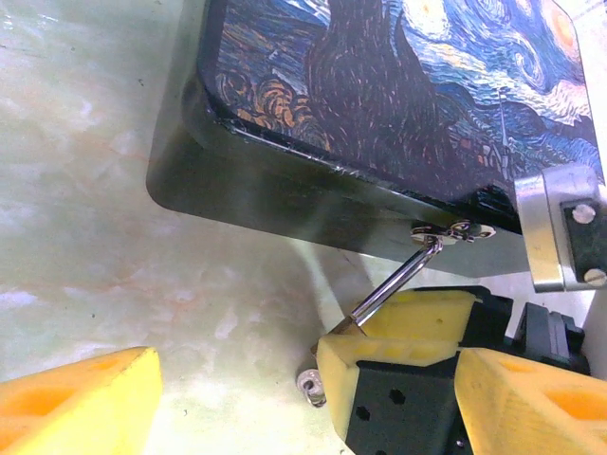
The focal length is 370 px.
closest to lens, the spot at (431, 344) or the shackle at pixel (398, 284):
spot at (431, 344)
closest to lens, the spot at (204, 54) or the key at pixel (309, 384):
spot at (204, 54)
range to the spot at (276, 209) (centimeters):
16
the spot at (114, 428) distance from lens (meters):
0.07
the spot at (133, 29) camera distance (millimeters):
178
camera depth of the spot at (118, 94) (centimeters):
17
